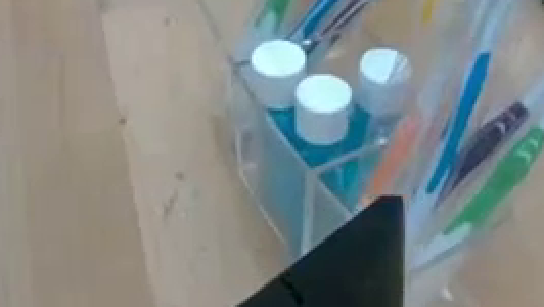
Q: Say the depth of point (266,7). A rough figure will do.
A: Approx. 33 centimeters
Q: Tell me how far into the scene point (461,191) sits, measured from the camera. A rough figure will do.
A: Approx. 25 centimeters
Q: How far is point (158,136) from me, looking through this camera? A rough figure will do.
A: Approx. 38 centimeters
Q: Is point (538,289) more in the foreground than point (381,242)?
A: No
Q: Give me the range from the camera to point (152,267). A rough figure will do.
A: Approx. 33 centimeters
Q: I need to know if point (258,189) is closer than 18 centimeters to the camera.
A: No
